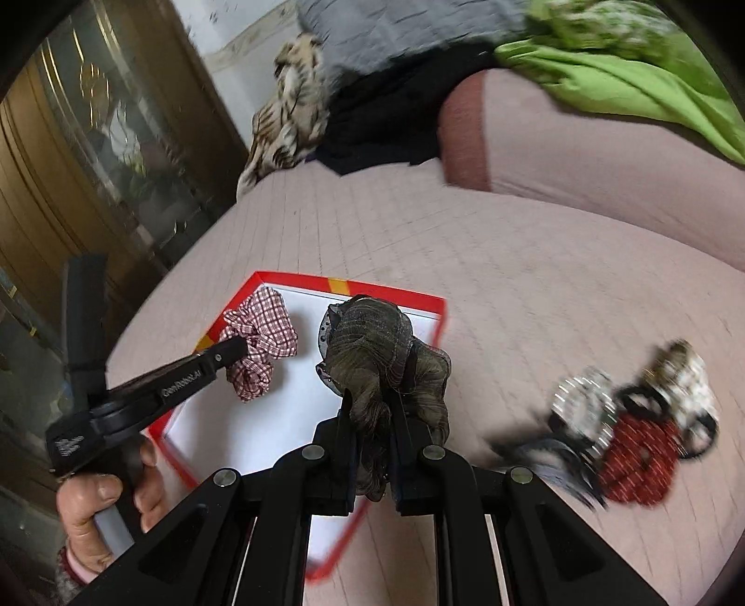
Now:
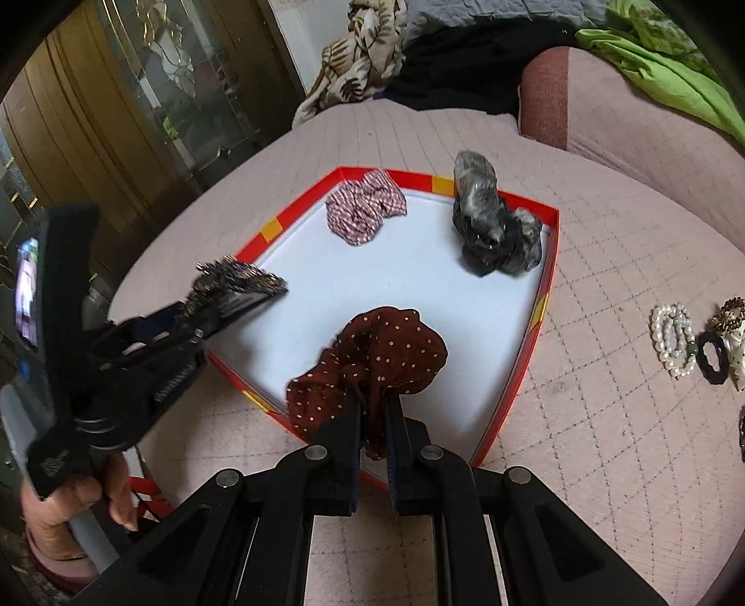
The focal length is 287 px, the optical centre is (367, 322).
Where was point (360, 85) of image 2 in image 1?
[289, 152]
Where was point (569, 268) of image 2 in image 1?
[457, 359]
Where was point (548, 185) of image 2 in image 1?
[456, 251]
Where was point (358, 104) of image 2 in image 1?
[291, 171]
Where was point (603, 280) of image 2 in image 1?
[496, 364]
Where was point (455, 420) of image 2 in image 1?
hidden
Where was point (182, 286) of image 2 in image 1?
hidden
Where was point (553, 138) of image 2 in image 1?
[476, 180]
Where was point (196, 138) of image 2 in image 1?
[153, 215]
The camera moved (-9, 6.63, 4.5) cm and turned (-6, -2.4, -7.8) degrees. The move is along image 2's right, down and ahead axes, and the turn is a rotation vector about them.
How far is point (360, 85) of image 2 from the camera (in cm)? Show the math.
Match in image 1: (289, 152)
Lens distortion: too large to triangulate
Depth by eye ≈ 53.2 cm
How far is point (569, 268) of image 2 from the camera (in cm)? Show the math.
Match in image 1: (457, 359)
Lens distortion: too large to triangulate
Depth by eye ≈ 20.4 cm
